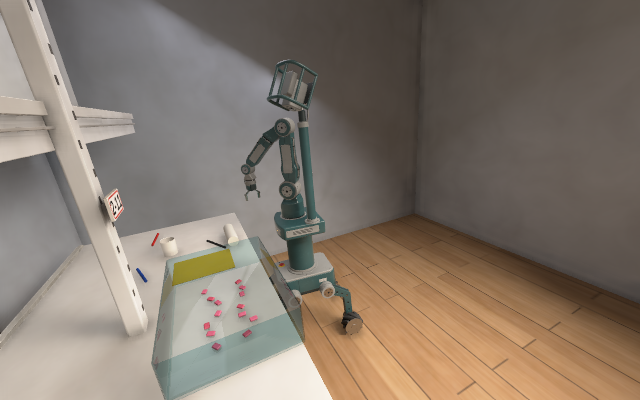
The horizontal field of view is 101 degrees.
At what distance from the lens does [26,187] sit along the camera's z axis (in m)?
1.61

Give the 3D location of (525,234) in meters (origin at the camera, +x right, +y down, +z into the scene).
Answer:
(1.879, 0.315, 2.431)

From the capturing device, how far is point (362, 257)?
270.2 cm

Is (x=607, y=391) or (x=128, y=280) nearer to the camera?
(x=128, y=280)

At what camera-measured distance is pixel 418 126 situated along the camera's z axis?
329.8 centimetres

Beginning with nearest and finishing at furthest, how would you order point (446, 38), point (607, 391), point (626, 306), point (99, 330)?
point (99, 330)
point (607, 391)
point (626, 306)
point (446, 38)

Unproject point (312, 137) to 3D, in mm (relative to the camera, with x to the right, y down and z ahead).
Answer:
(-77, -643, 2737)

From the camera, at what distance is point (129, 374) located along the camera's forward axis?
2.593 ft

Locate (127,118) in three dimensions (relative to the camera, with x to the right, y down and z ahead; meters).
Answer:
(-1.183, -0.501, 1.634)

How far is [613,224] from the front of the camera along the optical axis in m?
1.89

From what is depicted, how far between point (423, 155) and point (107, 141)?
3.19 meters

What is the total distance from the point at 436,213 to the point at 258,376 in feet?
10.06

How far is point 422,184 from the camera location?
3437 millimetres

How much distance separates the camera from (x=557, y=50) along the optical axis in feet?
6.45

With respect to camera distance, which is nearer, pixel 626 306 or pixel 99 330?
pixel 99 330

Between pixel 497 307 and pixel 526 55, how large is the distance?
1.99 m

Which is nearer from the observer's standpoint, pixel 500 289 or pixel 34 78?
pixel 34 78

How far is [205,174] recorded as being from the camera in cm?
238.4

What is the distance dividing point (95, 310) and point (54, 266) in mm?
1004

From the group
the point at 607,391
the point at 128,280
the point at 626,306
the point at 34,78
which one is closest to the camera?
the point at 34,78

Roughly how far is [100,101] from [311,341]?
7.481ft

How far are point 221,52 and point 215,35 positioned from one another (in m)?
0.12

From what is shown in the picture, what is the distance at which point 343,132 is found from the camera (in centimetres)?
287.7
